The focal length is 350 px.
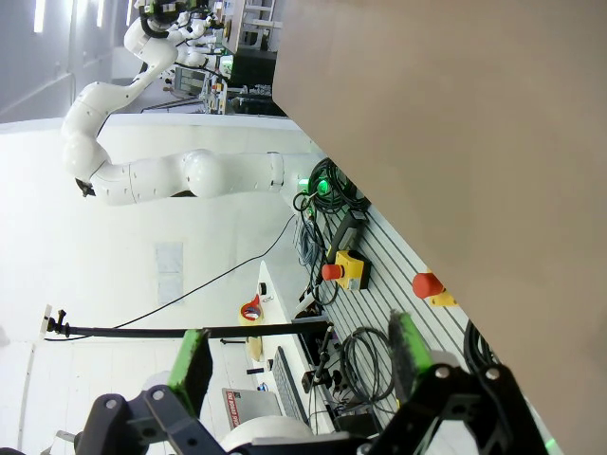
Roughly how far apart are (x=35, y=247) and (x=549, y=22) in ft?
5.53

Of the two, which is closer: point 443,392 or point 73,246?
point 443,392

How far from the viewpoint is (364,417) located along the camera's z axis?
2.512 ft

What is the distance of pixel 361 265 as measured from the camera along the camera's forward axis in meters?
0.78

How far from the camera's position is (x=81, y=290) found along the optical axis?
4.382ft

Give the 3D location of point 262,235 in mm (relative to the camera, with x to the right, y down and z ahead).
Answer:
(-153, -10, 1398)

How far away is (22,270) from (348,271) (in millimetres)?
1442

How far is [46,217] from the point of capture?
1.11 m

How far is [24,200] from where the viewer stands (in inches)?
41.20

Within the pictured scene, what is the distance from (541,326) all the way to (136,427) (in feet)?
1.13

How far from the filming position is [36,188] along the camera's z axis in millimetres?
1038

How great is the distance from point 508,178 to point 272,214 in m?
1.08

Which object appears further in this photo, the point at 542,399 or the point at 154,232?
the point at 154,232

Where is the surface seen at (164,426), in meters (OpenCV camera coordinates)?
(-0.036, 0.051, 0.078)

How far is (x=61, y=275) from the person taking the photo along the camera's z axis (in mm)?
1270

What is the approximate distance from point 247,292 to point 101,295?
68.6cm

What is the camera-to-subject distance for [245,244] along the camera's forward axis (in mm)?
1403

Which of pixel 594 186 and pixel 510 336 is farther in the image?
pixel 510 336

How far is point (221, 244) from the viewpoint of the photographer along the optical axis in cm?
137.5

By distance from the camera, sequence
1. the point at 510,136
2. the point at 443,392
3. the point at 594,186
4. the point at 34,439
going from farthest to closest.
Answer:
1. the point at 34,439
2. the point at 510,136
3. the point at 594,186
4. the point at 443,392

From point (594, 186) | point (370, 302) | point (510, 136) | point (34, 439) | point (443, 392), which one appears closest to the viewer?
point (443, 392)

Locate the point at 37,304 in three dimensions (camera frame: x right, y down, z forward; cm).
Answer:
(-129.2, 32.9, 132.7)

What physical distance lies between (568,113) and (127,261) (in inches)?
57.60
